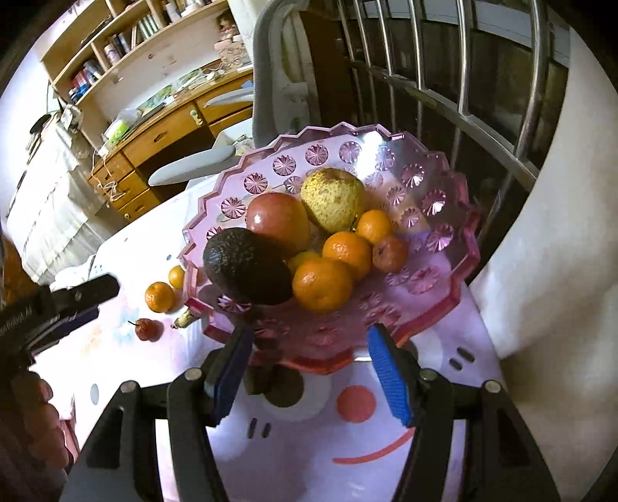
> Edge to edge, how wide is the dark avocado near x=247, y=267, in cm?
5.3 cm
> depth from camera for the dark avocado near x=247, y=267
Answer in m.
Around 0.168 m.
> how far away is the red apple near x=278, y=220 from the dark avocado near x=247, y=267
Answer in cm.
approx 5.6 cm
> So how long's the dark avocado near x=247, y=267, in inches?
It measures roughly 3.0 in.
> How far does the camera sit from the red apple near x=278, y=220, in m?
That's 0.202 m.
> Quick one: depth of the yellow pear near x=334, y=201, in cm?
The camera is 20.8 cm from the yellow pear near x=334, y=201.
